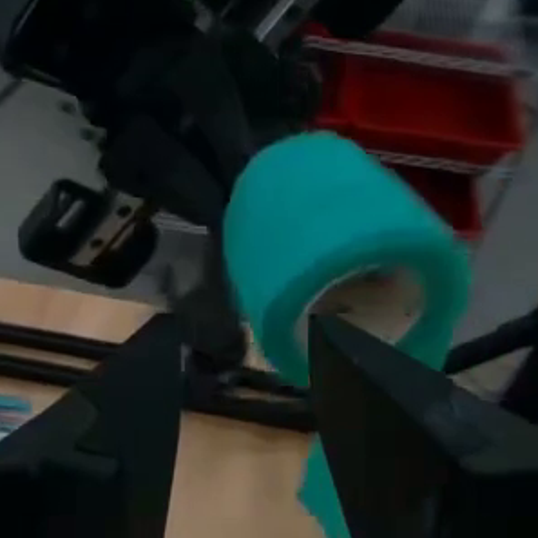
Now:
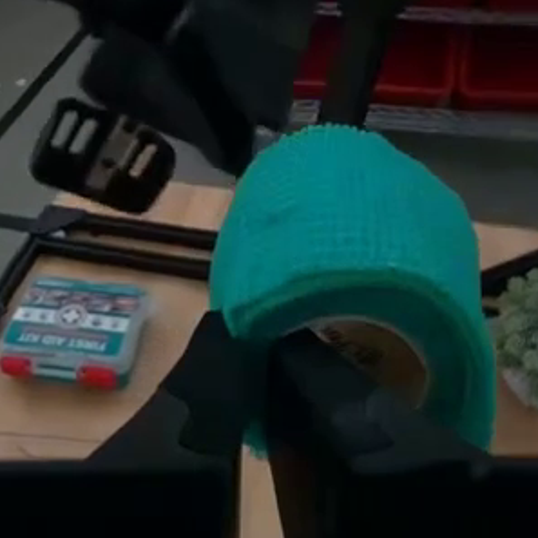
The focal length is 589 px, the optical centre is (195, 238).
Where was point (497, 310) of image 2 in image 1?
hidden
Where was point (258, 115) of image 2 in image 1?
moved
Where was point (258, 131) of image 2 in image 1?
moved
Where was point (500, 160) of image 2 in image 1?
hidden
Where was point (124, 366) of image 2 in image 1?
hidden
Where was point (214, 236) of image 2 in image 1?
[105, 346]
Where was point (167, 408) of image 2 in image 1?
on the gripper
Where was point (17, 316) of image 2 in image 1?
out of view
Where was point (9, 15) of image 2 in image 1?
out of view
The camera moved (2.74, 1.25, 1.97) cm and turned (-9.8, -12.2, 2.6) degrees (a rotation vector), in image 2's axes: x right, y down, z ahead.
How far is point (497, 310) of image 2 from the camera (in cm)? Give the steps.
In image 1: hidden, so can't triangulate
Depth ~ 62.9 cm
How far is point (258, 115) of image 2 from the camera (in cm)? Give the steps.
In image 1: it moved, so can't triangulate
Depth ~ 19.6 cm
